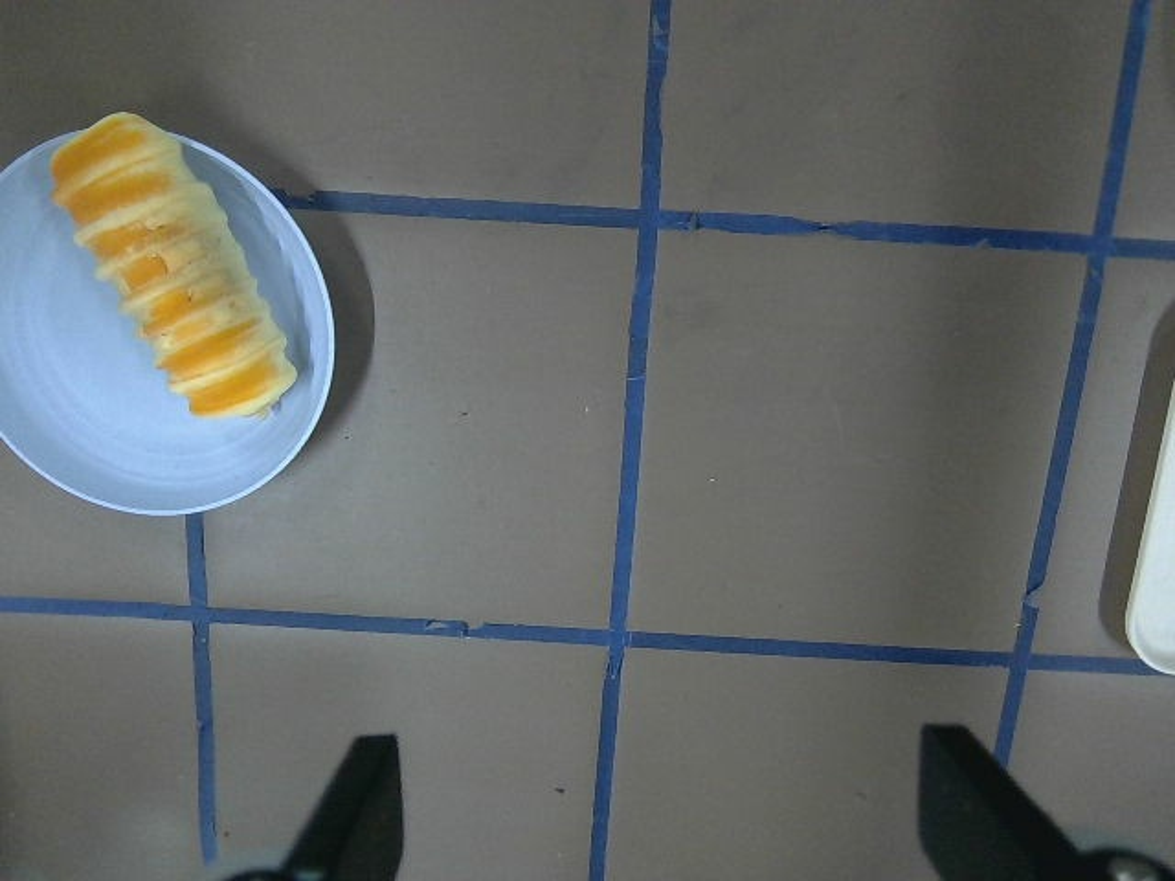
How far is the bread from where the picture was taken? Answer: 40.2cm.
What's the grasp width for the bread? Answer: 6.2cm.
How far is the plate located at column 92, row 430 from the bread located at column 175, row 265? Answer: 12.9cm.
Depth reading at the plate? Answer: 46.8cm.
